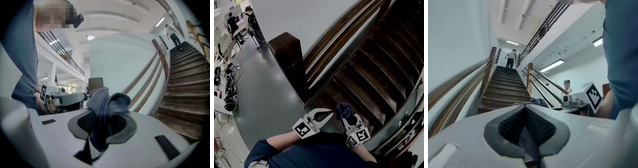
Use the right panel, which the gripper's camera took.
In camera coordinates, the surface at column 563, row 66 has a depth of 2.67 metres.
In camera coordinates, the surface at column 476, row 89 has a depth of 1.26 metres.
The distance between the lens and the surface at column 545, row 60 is 2.59 metres.
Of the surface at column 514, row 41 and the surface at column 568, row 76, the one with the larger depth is the surface at column 514, row 41.
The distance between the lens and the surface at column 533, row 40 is 2.80 metres.
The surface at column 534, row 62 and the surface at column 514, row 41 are 3.21 metres apart.
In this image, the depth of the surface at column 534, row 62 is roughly 2.50 metres.
